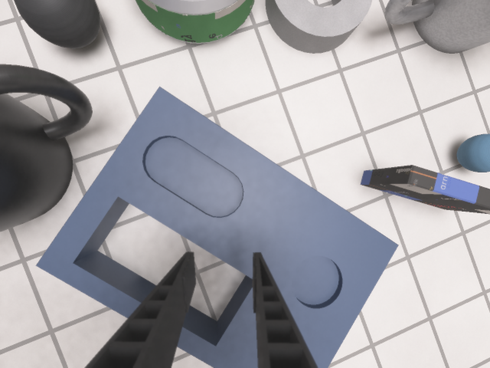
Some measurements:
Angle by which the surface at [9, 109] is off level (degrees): 85°
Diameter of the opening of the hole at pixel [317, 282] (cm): 3.2 centimetres
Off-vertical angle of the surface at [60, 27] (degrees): 26°
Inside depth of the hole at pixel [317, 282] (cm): 0.5 centimetres
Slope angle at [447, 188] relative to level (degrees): 0°
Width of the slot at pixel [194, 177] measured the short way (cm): 2.9 centimetres
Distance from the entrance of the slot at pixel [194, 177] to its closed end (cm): 0.5 centimetres
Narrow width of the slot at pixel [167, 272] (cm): 4.4 centimetres
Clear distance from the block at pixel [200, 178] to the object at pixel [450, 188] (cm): 2.7 centimetres
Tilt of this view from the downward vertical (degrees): 5°
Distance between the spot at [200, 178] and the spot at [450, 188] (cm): 14.3 centimetres
